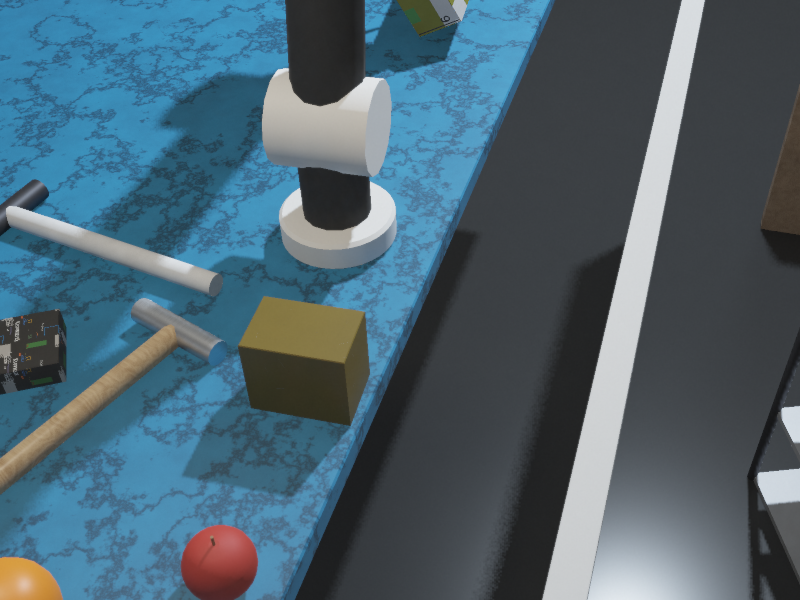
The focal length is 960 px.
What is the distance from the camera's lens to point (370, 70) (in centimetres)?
135.5

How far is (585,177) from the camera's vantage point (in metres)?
2.474

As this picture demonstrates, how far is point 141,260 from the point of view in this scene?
1.036 m

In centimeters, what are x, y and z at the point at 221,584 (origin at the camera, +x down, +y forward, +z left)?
(21.5, 72.9, 13.5)

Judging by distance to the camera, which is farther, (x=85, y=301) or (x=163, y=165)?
(x=163, y=165)

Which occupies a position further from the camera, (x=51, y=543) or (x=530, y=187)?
(x=530, y=187)

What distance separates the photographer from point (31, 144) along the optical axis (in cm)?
124.7

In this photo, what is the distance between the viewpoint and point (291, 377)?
86.1 centimetres

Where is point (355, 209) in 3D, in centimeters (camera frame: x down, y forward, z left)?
(-9.7, 103.1, 4.8)

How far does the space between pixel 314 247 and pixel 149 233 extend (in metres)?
0.211

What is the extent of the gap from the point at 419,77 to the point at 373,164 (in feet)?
1.303

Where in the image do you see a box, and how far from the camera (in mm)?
(305, 360), 840 mm

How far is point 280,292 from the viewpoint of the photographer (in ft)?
3.361

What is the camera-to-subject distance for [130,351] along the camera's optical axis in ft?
3.175

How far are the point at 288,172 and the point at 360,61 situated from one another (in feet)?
0.895

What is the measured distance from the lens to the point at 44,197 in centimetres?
114.6

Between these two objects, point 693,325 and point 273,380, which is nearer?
point 273,380

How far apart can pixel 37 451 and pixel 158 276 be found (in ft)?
0.815
